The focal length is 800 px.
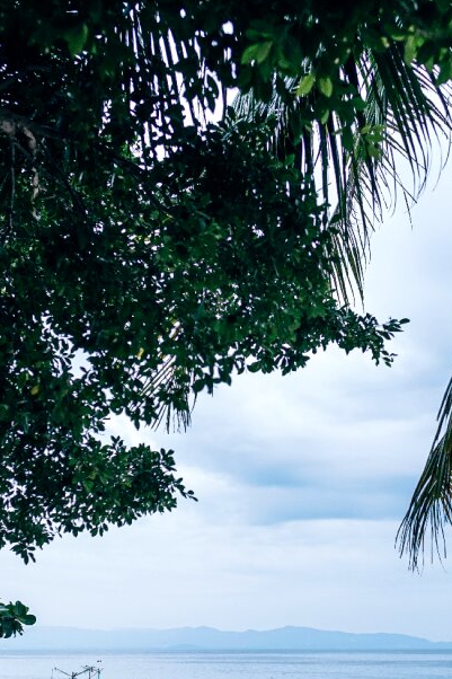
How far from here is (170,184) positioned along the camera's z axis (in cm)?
471

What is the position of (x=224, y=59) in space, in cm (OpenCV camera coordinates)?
(0, -131, 389)

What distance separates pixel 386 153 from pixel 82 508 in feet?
11.1

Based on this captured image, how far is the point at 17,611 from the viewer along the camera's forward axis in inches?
169

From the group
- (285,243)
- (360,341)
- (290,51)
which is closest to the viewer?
(290,51)

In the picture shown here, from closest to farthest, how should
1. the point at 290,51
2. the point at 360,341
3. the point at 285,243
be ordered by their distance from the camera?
the point at 290,51, the point at 285,243, the point at 360,341

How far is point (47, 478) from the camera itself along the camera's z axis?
19.2 feet

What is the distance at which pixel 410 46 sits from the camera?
2736mm

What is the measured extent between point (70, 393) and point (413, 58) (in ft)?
10.2

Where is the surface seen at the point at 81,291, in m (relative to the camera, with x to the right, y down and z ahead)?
(-0.86, -0.28, 4.90)

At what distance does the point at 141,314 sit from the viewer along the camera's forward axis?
4.62 m

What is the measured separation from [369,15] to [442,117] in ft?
7.16

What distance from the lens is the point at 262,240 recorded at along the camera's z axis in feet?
15.2

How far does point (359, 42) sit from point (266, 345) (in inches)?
82.8

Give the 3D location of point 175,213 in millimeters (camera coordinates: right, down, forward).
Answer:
(-277, -689, 4509)

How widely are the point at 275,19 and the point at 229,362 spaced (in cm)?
262

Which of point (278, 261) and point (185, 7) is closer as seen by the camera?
point (185, 7)

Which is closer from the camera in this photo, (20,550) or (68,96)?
(68,96)

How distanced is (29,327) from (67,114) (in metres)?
1.28

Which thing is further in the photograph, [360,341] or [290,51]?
[360,341]

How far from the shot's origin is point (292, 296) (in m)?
4.71

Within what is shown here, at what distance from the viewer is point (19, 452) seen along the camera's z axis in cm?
577

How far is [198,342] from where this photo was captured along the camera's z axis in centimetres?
482
